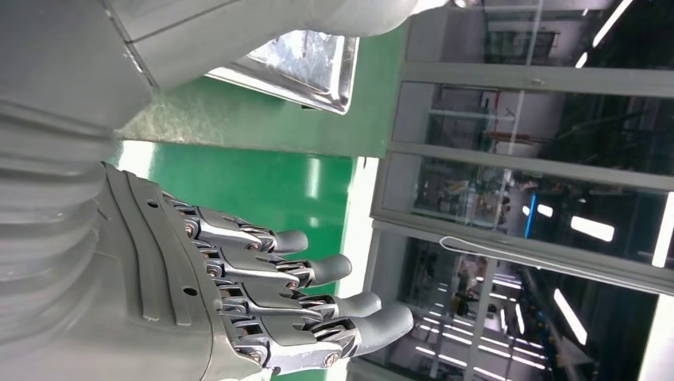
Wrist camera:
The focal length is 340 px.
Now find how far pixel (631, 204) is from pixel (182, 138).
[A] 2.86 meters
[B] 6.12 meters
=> [A] 2.86 meters
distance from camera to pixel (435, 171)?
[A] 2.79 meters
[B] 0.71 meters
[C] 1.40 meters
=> [A] 2.79 meters
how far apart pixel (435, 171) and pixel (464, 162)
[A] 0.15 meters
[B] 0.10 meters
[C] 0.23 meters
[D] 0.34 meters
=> [C] 0.23 meters
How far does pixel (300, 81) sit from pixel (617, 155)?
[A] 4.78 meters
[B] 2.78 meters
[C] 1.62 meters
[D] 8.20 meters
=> [B] 2.78 meters
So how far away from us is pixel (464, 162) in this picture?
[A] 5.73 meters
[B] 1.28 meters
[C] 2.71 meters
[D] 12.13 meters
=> [C] 2.71 meters
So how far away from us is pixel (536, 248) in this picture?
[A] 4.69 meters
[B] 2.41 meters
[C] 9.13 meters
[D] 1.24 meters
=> [B] 2.41 meters
